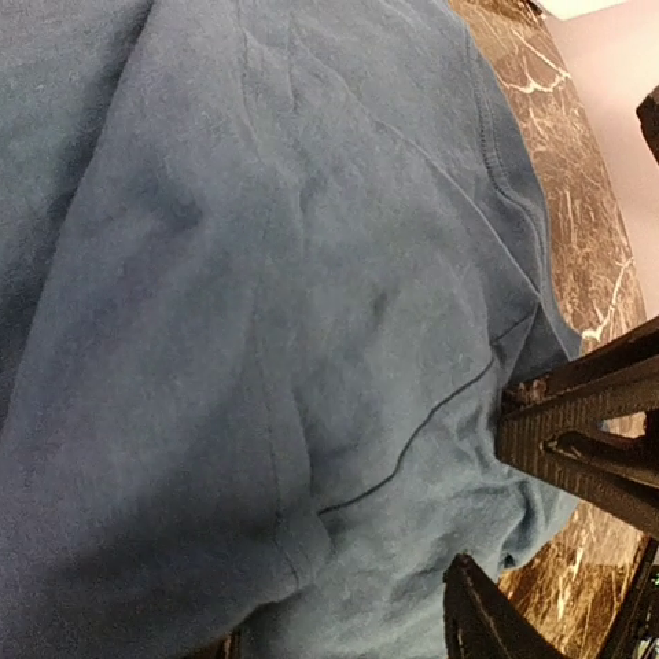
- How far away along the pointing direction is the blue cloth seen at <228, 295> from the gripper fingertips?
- 29 millimeters
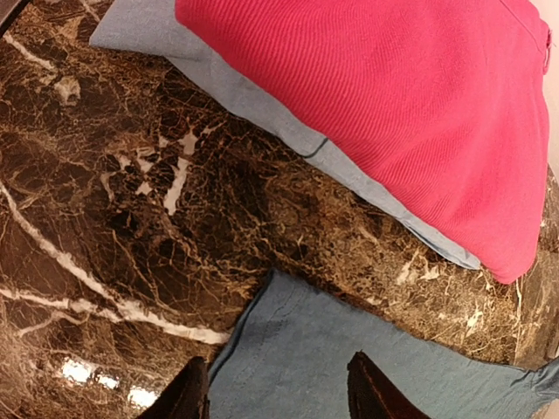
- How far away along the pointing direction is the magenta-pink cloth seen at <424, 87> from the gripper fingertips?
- 41 millimeters
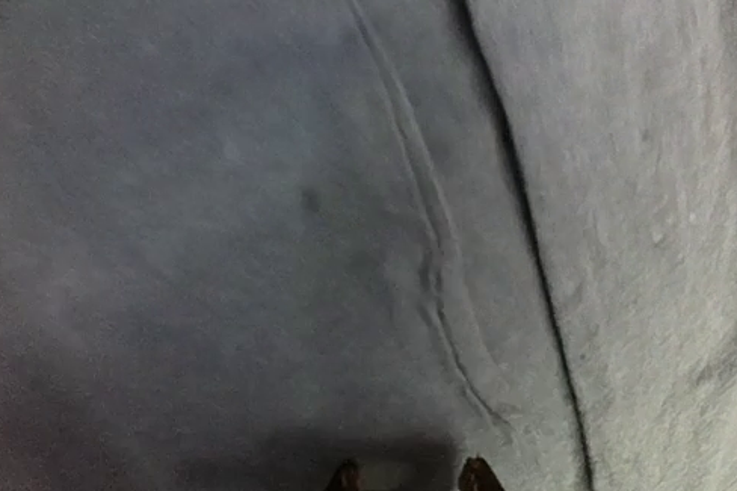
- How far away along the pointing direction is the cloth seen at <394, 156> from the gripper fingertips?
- 30 millimeters
